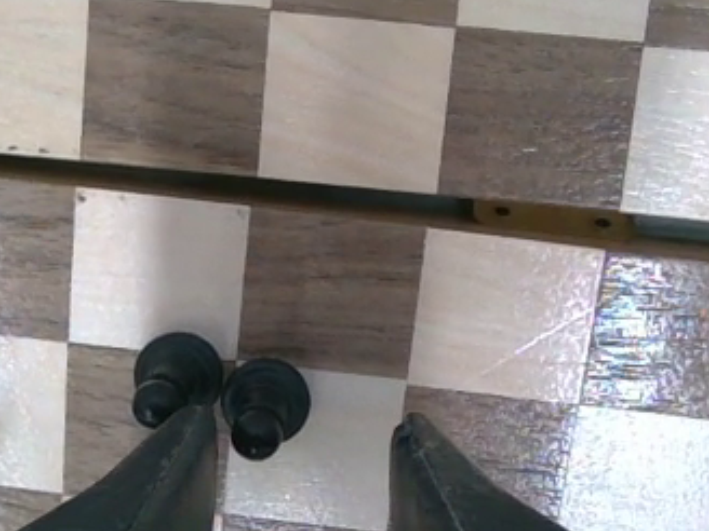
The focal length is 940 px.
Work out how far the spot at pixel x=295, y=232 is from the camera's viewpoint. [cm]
16.2 centimetres
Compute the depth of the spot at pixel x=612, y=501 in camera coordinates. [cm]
16.9 centimetres
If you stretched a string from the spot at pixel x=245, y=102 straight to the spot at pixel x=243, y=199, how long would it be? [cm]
1.8 centimetres
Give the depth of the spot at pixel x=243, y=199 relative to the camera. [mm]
166 millimetres
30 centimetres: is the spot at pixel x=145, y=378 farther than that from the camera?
No
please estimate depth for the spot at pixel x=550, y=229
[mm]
175 millimetres
